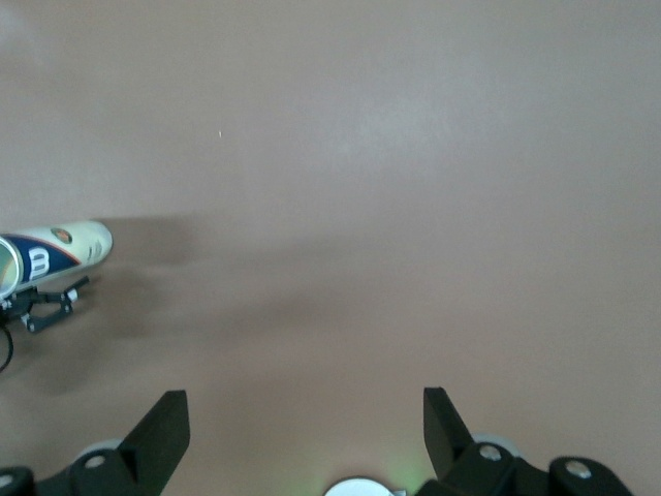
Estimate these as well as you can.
Prompt: Say the depth of the spot at pixel (514, 324). Give it in m. Answer in a sentence.
Response: The spot at pixel (514, 324) lies at roughly 0.677m from the camera.

Prompt: Camera-to-spot at pixel (362, 76) range in m? Answer in a sentence.
Response: The depth of the spot at pixel (362, 76) is 0.612m.

Prompt: is the spot at pixel (433, 312) further away than 1m from cam
Response: No

Prompt: Is the spot at pixel (395, 246) nearer than 0.5m to the camera or not?
Response: No

Prompt: distance from the spot at pixel (514, 324) to the spot at pixel (362, 76) in m? Answer in a sentence.
Response: Measured in 3D, the distance from the spot at pixel (514, 324) to the spot at pixel (362, 76) is 0.479m.

Prompt: Does the spot at pixel (527, 31) sit beyond the 0.3m mark from the camera?
Response: Yes

